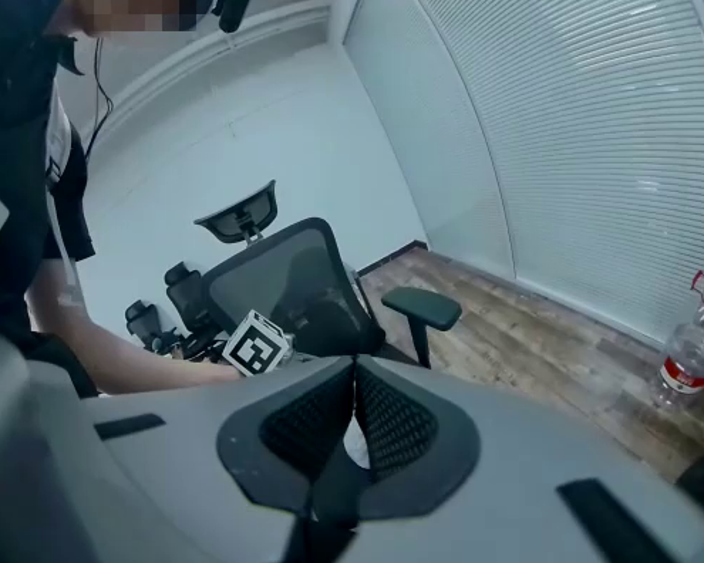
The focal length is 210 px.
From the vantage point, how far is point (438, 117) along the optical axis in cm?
111.9

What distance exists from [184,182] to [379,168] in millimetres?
2109

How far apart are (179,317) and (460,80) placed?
10.791 feet

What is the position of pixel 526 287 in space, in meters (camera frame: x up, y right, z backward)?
(-0.073, 1.158, -1.198)

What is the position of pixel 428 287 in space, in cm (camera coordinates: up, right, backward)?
(-6.3, 65.0, -177.3)

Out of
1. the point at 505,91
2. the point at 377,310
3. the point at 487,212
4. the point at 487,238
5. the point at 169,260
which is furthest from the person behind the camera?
the point at 169,260

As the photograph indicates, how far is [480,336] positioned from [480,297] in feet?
1.160

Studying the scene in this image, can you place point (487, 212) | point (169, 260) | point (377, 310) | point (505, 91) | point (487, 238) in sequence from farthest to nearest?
point (169, 260) → point (377, 310) → point (487, 238) → point (487, 212) → point (505, 91)

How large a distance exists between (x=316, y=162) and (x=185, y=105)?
163.3 cm

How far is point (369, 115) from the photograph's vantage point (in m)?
1.847

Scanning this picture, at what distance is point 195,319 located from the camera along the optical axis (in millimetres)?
1905

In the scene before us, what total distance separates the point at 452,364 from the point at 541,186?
1025 millimetres

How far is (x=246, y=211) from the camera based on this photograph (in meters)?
0.749

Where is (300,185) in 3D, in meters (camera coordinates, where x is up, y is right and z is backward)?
(0.969, -0.533, -2.038)

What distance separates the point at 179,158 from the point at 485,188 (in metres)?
2.841

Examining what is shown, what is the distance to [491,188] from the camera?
3.563 feet

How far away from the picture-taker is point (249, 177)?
75.97 inches

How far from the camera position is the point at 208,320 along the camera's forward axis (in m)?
1.919

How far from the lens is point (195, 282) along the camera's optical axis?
1992 millimetres

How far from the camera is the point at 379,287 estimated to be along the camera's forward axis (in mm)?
2153

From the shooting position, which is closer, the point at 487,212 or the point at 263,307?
the point at 263,307

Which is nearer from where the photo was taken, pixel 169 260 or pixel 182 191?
pixel 182 191

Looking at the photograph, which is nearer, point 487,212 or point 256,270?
point 256,270
